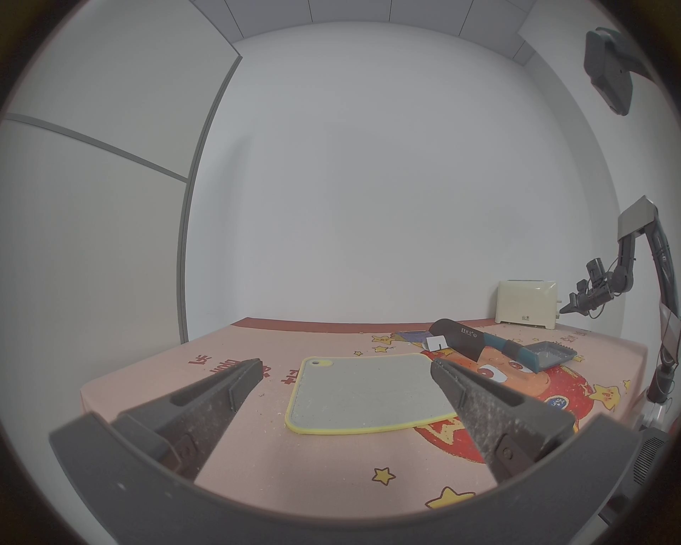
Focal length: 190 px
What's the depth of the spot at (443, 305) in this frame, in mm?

Maybe 637 mm.

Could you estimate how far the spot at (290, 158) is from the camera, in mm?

Maybe 665 mm.

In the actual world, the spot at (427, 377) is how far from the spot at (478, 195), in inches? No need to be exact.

It comes to 30 in.

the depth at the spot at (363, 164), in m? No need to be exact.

I'd say 0.66 m.

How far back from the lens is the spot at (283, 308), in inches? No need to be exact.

It's roughly 26 in from the lens.

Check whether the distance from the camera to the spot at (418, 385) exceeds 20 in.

Nope.

